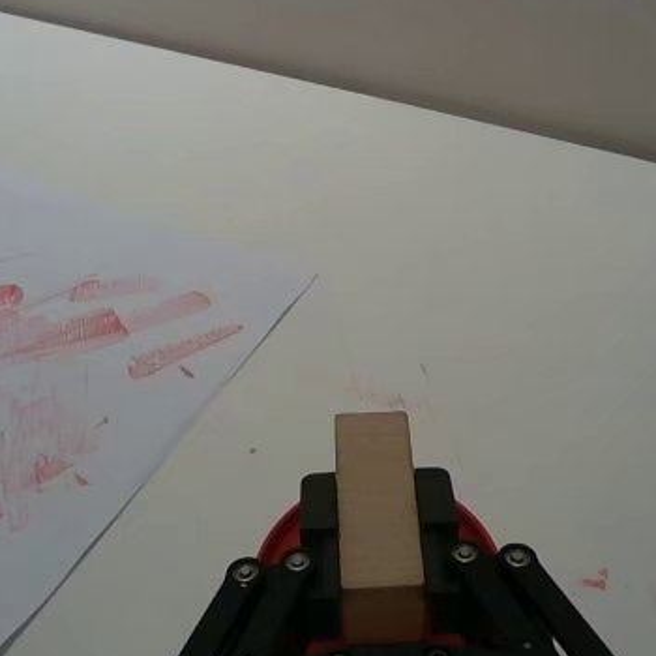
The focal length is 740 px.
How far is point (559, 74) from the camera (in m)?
0.360
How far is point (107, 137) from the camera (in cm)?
36.2
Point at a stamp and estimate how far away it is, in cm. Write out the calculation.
Location: (375, 493)
Edges: (338, 529), (419, 525)
Apparent size = √((419 − 338)² + (529 − 525)²) = 81 px
Real size ≈ 1.6 cm
Distance = focal length × real size / apparent size = 740 × 1.6 / 81 = 14.6 cm
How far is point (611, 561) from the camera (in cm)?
19.9
